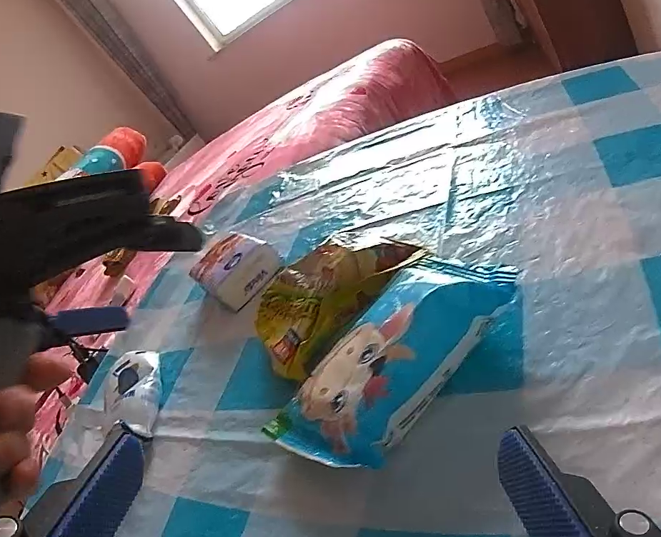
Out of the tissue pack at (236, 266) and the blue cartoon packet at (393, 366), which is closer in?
The blue cartoon packet.

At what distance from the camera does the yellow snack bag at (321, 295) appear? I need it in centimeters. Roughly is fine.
22 cm.

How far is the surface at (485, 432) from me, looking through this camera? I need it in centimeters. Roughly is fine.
14 cm.

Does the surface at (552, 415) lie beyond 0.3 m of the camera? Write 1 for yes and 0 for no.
0

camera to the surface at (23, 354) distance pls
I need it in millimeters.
153 mm.

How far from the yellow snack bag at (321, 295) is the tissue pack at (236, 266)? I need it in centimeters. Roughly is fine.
11 cm.

